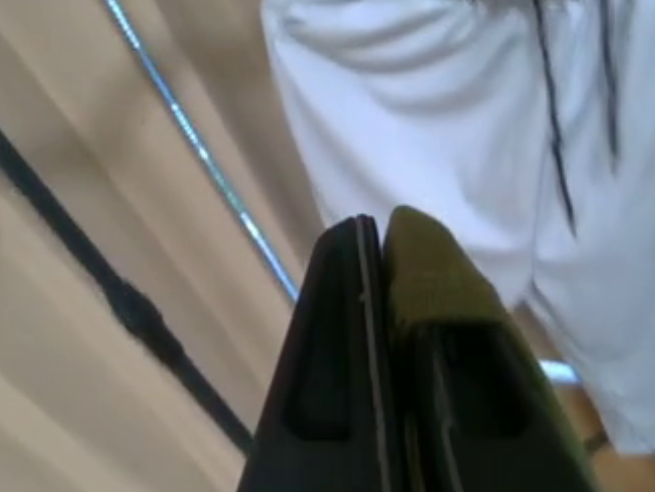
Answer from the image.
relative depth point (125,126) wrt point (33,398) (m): -0.21
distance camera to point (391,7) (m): 0.50
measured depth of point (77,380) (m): 0.92
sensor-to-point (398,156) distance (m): 0.61
